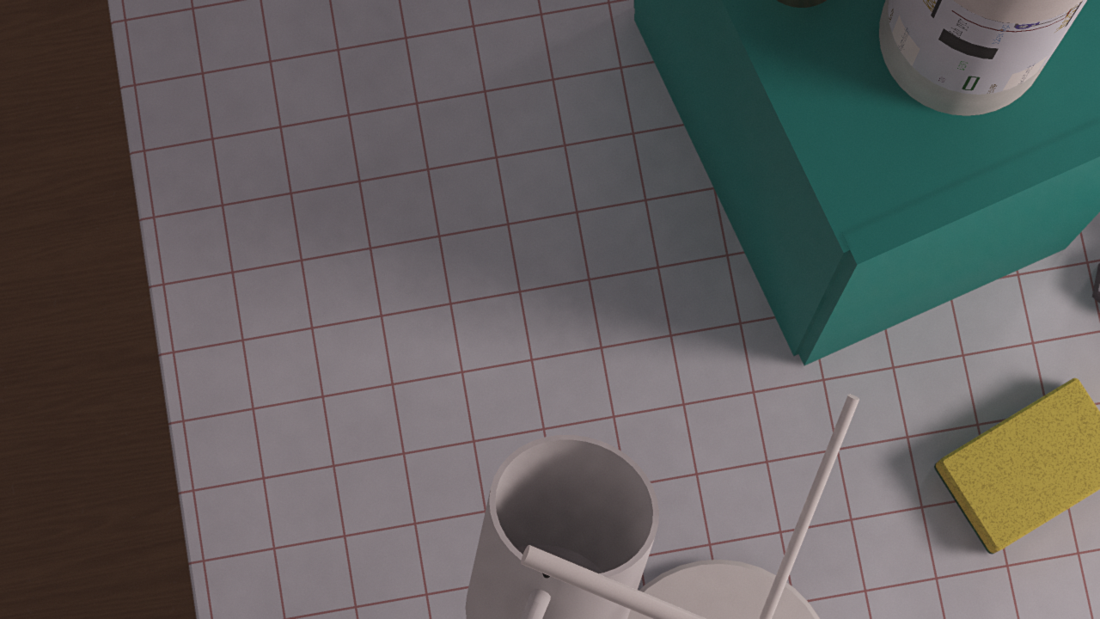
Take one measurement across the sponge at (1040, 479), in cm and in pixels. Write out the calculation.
Real size ~ 6.8 cm
Edges: (1004, 419), (1061, 512)
Size in pixels = sqrt((1061 - 1004)**2 + (512 - 419)**2) = 109 px
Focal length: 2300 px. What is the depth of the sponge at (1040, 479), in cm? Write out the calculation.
Depth = focal length * real size / size in pixels = 2300 * 6.8 / 109 = 143.5 cm
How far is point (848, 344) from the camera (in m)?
1.49
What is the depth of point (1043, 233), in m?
1.38
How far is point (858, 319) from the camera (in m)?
1.39
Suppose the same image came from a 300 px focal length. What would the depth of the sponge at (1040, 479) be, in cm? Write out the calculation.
Depth = focal length * real size / size in pixels = 300 * 6.8 / 109 = 18.7 cm
